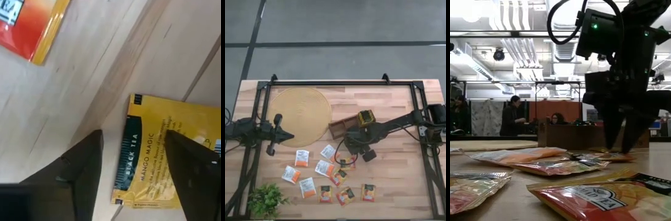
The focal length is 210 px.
To line the gripper up with the red-orange sachet at pixel column 0, row 19, it should move 60 millimeters to the left and 60 millimeters up.
Seen from the camera, the red-orange sachet at pixel column 0, row 19 lies at a depth of 86 millimeters.
